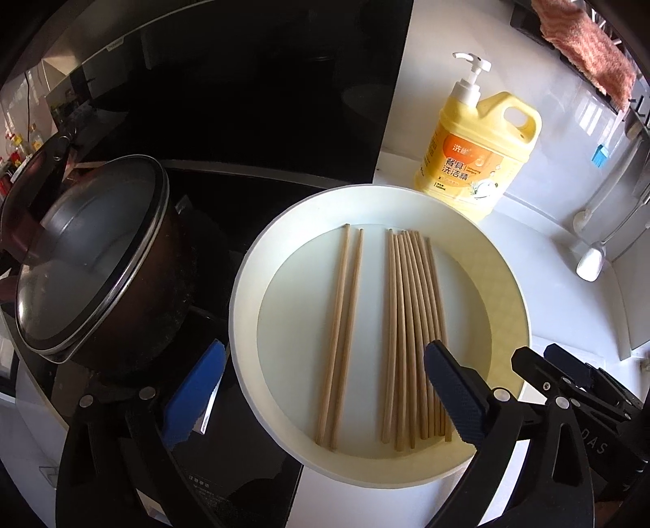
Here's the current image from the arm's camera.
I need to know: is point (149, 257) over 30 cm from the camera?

Nope.

